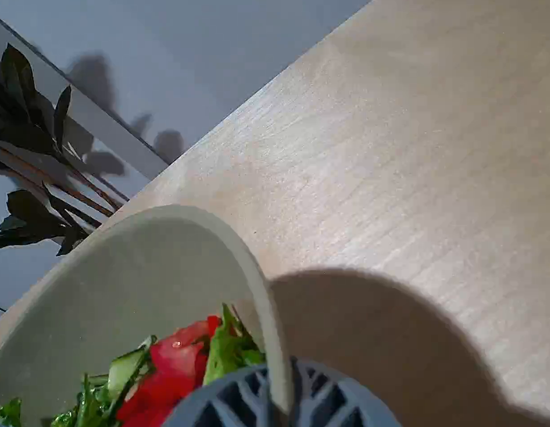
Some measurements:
distance from camera to point x=479, y=58: 245 mm.
point x=522, y=198 z distance from camera: 178 mm.
more remote of point x=74, y=46 and point x=330, y=285: Point x=74, y=46.
depth to point x=428, y=37: 290 mm.
camera depth of point x=148, y=86: 1533 mm.
real distance point x=522, y=198 to point x=479, y=58: 108 mm.
point x=404, y=39 camera range: 310 mm.
